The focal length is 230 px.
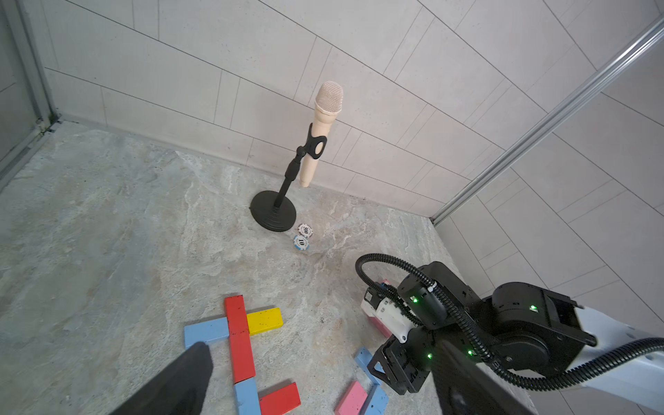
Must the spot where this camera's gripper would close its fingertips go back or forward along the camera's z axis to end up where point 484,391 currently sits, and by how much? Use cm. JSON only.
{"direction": "back", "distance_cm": 2.9}

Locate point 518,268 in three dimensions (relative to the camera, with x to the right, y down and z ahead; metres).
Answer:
(0.622, 0.153, 0.735)

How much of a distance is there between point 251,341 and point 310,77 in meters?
0.51

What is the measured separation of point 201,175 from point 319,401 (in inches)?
19.44

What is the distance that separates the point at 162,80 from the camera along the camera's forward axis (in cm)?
48.1

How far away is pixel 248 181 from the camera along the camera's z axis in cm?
60.2

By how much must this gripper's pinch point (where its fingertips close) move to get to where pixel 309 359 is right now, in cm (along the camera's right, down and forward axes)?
(-2.3, 18.4, 31.2)

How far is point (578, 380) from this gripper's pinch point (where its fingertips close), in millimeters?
302

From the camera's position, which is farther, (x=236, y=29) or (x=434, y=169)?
(x=434, y=169)

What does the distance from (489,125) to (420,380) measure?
2.264ft

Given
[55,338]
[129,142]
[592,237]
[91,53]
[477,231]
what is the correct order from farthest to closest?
[477,231]
[592,237]
[129,142]
[91,53]
[55,338]

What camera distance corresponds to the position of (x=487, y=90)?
60.9 cm

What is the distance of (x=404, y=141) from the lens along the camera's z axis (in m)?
0.69

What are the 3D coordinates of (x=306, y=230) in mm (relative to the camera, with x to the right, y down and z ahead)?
(-40, 32, 585)

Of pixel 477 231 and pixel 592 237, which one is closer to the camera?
pixel 592 237

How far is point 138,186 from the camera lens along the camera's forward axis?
1.510 feet

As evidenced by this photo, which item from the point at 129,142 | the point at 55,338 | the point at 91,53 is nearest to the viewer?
the point at 55,338

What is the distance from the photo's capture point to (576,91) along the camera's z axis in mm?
646

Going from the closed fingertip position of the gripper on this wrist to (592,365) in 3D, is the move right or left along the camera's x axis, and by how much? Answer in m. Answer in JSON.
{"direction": "right", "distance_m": 0.261}

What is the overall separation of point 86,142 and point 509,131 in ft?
3.58

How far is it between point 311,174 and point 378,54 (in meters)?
0.29

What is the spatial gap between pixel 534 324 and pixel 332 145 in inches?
21.59

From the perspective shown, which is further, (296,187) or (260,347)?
(296,187)

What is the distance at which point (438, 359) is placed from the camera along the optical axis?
3.63 inches

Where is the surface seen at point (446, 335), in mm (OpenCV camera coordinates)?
(170, 153, 317)

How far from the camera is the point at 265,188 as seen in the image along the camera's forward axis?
2.012ft

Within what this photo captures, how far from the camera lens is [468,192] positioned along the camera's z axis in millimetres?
888
